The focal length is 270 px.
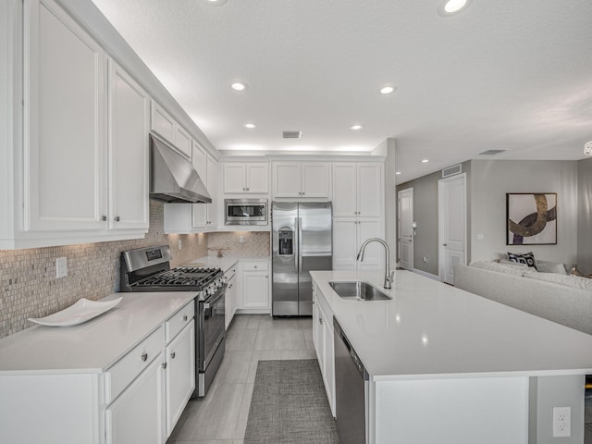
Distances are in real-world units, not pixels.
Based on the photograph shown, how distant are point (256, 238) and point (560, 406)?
4034 millimetres

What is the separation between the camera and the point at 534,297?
2.84 metres

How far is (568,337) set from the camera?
4.04ft

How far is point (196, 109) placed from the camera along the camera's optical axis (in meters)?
3.00

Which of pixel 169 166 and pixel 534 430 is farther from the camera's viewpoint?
pixel 169 166

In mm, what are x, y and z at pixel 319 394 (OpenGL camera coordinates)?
(196, -1430, -2229)

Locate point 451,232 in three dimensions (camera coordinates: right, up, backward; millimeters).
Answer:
(3610, -246, -6227)

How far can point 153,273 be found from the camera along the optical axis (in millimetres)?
2551

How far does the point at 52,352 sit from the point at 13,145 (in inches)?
32.9

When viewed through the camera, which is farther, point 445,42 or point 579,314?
point 579,314

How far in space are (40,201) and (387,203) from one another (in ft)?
13.0

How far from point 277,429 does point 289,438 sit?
12 cm

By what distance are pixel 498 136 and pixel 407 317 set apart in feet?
12.9

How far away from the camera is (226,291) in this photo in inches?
129

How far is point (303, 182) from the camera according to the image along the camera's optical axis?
4262 mm

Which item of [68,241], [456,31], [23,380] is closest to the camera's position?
[23,380]

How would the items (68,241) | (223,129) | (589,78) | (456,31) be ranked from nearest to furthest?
1. (68,241)
2. (456,31)
3. (589,78)
4. (223,129)

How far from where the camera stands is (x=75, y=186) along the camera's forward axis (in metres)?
1.28

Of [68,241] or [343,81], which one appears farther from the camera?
[343,81]

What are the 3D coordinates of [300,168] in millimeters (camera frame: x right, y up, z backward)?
(66, 844, -4266)

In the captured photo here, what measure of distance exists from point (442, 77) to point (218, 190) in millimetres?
3271

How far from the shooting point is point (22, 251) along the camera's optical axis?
4.41ft

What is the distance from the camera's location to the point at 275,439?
1.78 meters
